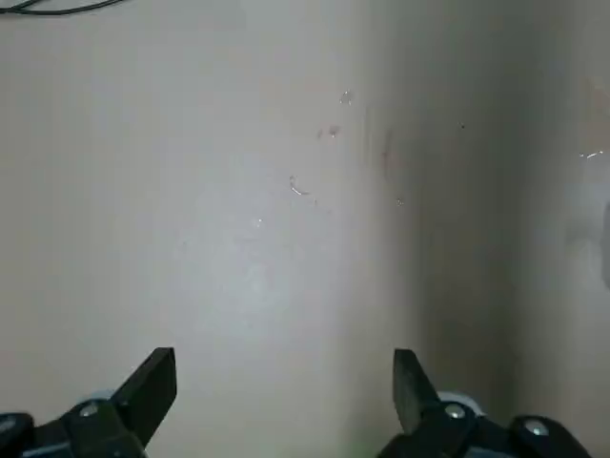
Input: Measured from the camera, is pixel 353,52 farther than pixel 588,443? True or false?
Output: False
